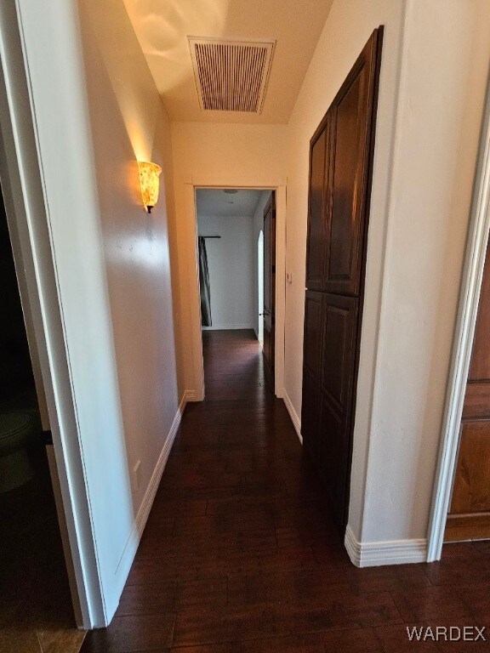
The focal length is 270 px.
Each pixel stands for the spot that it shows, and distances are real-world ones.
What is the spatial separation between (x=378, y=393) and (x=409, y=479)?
464 millimetres

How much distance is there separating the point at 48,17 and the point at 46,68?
0.17 m

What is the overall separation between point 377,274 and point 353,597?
137 centimetres

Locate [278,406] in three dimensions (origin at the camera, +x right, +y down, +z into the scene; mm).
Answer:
(350, 836, 2812)

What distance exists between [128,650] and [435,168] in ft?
6.84

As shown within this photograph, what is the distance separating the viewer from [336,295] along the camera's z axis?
1.43 meters

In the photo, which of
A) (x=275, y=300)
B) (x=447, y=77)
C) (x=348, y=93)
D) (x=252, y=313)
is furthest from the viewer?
(x=252, y=313)

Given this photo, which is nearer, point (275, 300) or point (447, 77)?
point (447, 77)

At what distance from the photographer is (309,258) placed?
6.18 ft

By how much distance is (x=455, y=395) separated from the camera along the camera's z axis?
1.12m

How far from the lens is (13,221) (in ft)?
2.59

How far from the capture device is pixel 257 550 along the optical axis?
1.35 m

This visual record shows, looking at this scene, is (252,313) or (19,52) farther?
(252,313)

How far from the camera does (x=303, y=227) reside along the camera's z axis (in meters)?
2.10

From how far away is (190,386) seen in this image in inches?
115

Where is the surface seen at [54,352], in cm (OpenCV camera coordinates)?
(-60, 8, 86)

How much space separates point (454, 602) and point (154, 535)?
4.58ft

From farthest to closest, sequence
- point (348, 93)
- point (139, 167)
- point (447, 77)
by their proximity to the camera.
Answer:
point (139, 167) > point (348, 93) > point (447, 77)

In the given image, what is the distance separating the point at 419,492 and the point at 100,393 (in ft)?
4.83

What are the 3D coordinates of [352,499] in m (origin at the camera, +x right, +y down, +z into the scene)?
(0.52, 0.84, 1.32)

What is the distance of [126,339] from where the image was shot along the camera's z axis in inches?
53.8

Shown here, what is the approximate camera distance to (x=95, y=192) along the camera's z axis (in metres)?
1.09

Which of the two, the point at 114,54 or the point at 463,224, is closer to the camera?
the point at 463,224
